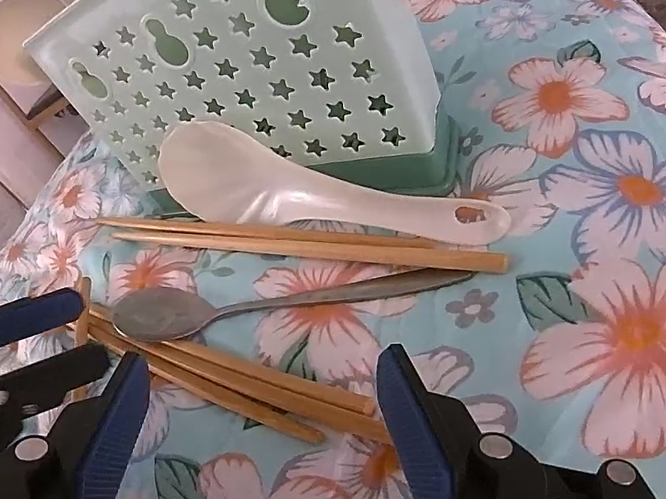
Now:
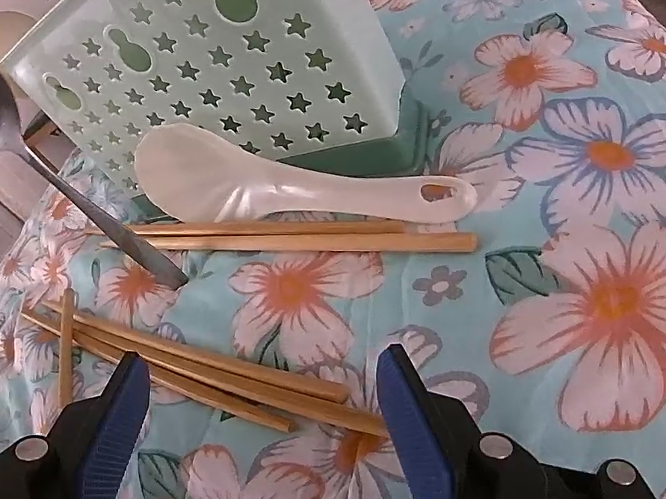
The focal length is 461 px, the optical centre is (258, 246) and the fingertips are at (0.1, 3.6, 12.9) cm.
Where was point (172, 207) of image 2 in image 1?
[194, 204]
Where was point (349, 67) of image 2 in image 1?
[394, 81]
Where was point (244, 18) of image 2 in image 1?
[293, 21]
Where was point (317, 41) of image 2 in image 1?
[365, 51]
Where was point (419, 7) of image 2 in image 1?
[451, 20]
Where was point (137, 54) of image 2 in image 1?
[174, 47]
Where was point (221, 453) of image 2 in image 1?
[244, 463]
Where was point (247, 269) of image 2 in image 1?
[273, 274]
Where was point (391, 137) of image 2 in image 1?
[427, 153]
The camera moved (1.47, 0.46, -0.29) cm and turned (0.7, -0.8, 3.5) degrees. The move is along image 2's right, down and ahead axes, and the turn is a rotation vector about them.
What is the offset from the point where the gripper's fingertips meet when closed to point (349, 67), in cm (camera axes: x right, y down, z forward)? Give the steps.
In image 1: (394, 81)
Lens distortion: too large to triangulate
Depth ≈ 16.0 cm
Right of the camera ≈ 3.4 cm
Down from the camera ≈ -6.7 cm
Offset = (right, down, depth) − fingertips = (3.4, -6.7, 16.0) − (0.1, 3.6, 12.9) = (3.3, -10.3, 3.1) cm
Between the fingers? no
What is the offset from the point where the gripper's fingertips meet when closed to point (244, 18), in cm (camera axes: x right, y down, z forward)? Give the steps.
In image 1: (293, 21)
Lens distortion: large, but it has little effect on this depth
With the camera's turn undone = (293, 21) rotated by (-0.7, 0.8, -3.5) degrees = (286, 26)
Shift in x = 286 − 244 = 42 px
Pixels from centre = 286 − 258 = 28 px
Depth = (focal length × move right − pixels from centre × move ahead) ÷ shift = (461 × 1.47 − 28 × (-0.29)) ÷ 42 = (677.67 − (-8.12)) ÷ 42 = 685.79 ÷ 42 = 16.3 cm
Right of the camera ≈ -0.5 cm
Down from the camera ≈ -8.9 cm
Offset = (right, down, depth) − fingertips = (-0.5, -8.9, 16.3) − (0.1, 3.6, 12.9) = (-0.6, -12.5, 3.4) cm
Between the fingers? no
